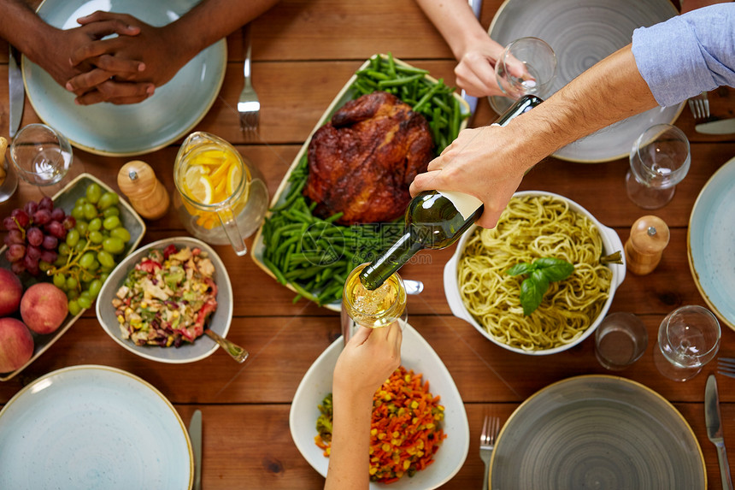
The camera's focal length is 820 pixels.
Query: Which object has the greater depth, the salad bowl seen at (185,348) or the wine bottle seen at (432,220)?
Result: The salad bowl
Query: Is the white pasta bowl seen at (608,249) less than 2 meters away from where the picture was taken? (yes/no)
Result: Yes
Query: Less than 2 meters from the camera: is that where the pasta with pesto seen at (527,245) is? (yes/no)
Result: Yes
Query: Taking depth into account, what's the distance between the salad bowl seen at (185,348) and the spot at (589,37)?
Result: 0.657 meters
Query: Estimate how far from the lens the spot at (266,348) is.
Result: 1.067 meters
